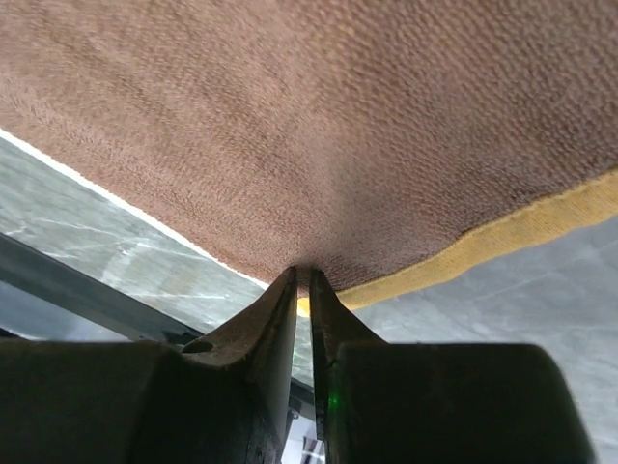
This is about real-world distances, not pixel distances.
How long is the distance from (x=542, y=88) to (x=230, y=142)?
0.074 metres

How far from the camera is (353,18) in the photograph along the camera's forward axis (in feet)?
0.225

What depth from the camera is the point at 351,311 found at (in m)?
0.098

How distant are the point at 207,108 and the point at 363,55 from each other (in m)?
0.044

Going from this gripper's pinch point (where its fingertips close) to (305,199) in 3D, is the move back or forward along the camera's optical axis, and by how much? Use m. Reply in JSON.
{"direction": "back", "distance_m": 0.035}

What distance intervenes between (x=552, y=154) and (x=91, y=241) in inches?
7.82

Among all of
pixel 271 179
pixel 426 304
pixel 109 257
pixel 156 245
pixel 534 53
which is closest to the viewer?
pixel 534 53

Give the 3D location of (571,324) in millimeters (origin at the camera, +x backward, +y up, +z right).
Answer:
(-128, -32, 87)

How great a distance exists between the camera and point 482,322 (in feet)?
0.473

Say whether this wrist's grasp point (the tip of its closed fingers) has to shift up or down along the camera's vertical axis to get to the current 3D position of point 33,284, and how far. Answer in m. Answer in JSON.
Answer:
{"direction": "down", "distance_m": 0.023}

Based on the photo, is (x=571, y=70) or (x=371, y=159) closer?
(x=571, y=70)

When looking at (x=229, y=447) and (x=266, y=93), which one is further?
(x=266, y=93)

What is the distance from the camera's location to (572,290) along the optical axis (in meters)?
0.112

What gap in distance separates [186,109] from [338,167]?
43 mm

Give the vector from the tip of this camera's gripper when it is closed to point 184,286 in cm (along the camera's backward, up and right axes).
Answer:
(-5.6, -1.2, -6.6)

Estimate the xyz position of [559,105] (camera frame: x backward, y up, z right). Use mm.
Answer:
(-70, 23, 46)

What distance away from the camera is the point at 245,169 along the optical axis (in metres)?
0.112

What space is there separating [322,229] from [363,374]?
8.5 cm

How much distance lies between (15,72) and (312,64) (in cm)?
8.8

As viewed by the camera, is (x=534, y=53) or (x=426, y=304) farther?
(x=426, y=304)

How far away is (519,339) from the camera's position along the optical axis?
0.481ft

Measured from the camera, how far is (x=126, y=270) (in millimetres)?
211

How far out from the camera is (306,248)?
13.6 centimetres

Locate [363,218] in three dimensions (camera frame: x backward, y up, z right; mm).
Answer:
(-113, 3, 14)

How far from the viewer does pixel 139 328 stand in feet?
0.999

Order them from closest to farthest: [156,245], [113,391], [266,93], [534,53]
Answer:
[113,391] → [534,53] → [266,93] → [156,245]

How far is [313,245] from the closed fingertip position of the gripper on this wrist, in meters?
0.022
